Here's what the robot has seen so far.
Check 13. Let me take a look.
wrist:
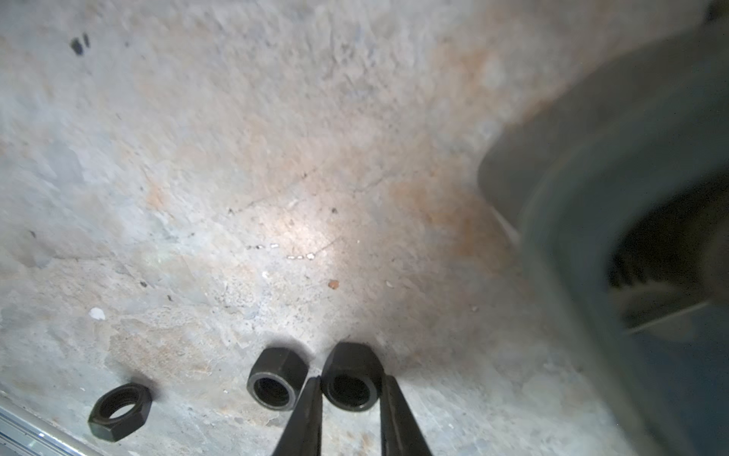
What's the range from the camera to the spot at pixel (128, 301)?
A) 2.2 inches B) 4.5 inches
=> B
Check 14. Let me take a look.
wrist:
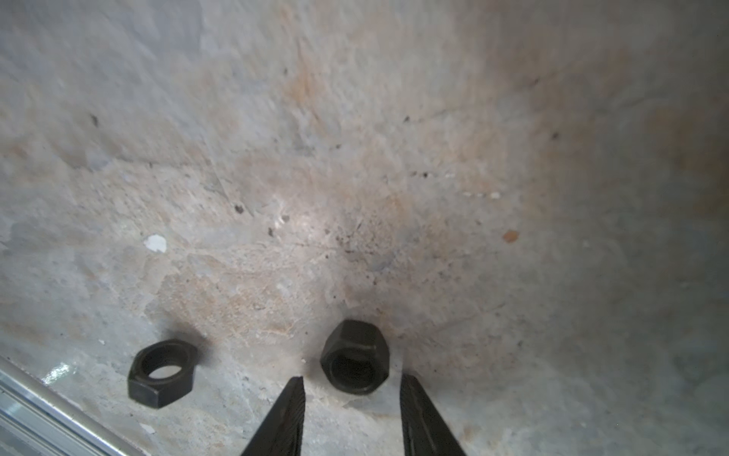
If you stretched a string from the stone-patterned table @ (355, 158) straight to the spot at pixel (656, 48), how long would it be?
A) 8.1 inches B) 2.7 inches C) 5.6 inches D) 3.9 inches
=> B
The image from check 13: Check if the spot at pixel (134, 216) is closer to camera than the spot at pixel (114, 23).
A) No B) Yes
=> A
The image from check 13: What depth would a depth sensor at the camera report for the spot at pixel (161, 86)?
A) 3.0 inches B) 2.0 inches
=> A
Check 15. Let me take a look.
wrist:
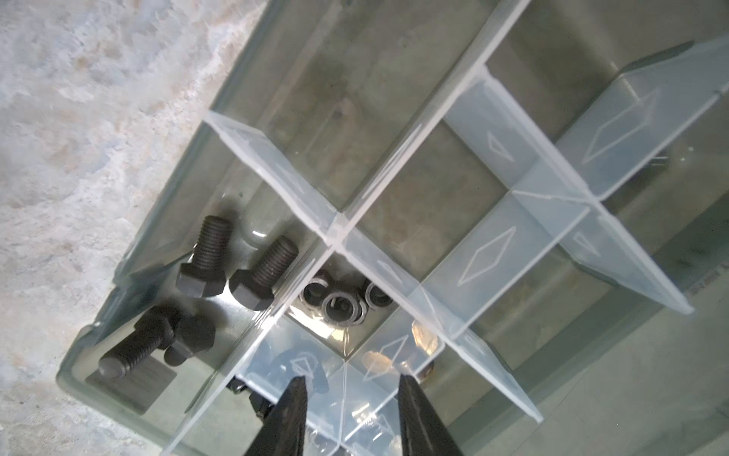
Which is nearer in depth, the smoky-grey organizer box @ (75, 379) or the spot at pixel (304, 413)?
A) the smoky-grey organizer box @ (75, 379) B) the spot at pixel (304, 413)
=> B
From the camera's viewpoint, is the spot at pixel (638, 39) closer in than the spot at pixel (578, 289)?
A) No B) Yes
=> B
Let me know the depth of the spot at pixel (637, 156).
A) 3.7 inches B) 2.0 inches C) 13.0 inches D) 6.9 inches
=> A
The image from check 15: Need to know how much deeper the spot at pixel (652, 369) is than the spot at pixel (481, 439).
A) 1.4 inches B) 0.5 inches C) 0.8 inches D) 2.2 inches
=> A
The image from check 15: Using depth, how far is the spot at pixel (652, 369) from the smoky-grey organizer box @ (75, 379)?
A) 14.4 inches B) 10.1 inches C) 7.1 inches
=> A
